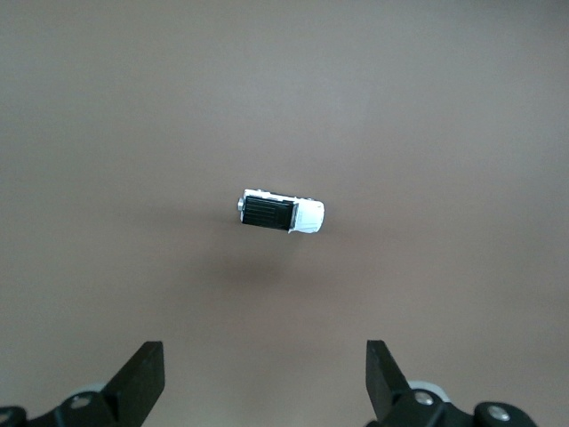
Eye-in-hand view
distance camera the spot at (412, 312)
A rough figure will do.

59 centimetres from the camera.

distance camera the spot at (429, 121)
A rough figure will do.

53 centimetres from the camera.

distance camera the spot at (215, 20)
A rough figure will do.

49 centimetres from the camera.

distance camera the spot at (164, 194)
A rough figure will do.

54 centimetres from the camera.

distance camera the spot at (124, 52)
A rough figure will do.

50 centimetres from the camera.

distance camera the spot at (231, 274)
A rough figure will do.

57 centimetres from the camera.

